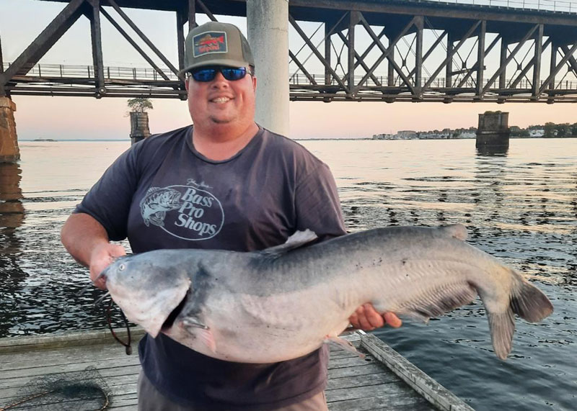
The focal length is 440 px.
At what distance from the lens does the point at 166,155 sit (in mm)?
2615

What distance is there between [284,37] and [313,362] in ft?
19.3

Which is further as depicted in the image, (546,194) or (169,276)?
(546,194)

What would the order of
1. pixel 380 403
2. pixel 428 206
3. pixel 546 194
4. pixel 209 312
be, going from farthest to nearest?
pixel 546 194 → pixel 428 206 → pixel 380 403 → pixel 209 312

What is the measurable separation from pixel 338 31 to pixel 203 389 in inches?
1663

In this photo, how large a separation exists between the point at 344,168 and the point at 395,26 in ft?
60.2

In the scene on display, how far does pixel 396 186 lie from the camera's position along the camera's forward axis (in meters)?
32.8

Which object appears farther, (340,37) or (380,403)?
(340,37)

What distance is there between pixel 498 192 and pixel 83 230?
1161 inches

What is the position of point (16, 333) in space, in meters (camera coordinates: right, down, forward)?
(-5.37, 2.53, 8.69)

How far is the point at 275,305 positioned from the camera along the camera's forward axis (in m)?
2.20

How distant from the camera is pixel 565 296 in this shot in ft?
34.7

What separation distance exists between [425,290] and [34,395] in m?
4.31

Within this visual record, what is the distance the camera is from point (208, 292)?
2.20 meters

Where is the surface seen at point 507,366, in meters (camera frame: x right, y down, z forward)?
(3.90, 2.88, 7.84)

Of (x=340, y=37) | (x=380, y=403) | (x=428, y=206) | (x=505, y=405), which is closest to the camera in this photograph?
(x=380, y=403)

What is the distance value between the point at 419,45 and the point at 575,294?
110ft

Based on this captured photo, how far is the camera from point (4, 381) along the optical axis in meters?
4.96

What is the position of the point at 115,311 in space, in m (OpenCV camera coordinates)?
(-3.94, 2.42, 10.03)

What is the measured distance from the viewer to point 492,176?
125ft

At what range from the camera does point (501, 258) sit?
45.7 ft

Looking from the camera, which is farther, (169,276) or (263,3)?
(263,3)

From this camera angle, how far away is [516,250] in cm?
1459
